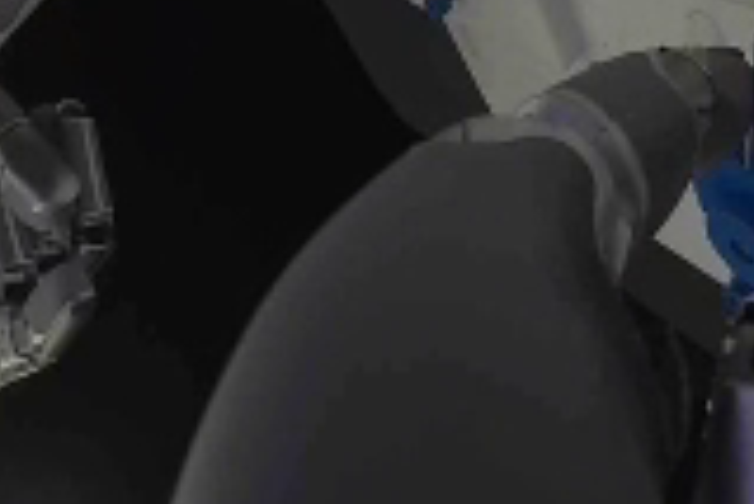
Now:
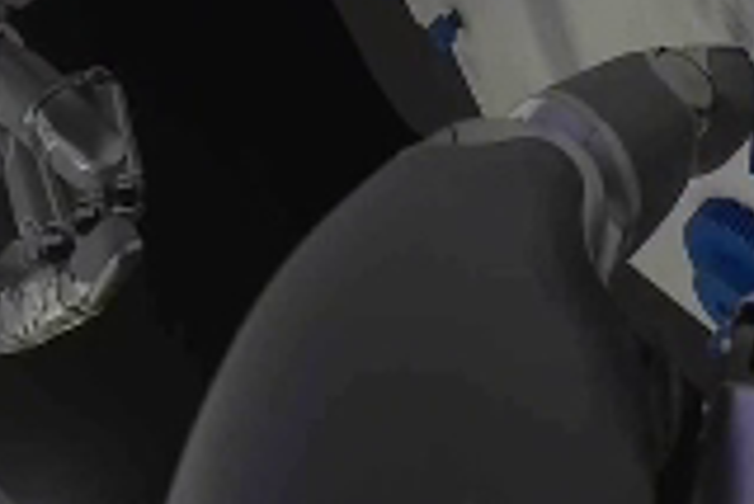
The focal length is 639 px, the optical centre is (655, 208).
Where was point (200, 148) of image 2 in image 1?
[201, 171]
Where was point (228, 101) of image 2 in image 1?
[227, 122]
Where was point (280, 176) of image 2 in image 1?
[282, 193]
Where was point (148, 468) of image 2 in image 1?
[163, 496]
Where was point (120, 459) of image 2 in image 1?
[135, 489]
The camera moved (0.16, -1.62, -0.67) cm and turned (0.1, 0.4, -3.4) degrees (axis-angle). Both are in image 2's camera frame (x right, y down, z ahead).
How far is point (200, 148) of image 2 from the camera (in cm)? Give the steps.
Same point in image 1: (201, 171)
Lens distortion: too large to triangulate
Estimated depth ≈ 110.7 cm
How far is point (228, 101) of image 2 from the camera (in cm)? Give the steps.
Same point in image 1: (227, 122)
Lens distortion: too large to triangulate
Estimated depth ≈ 113.3 cm
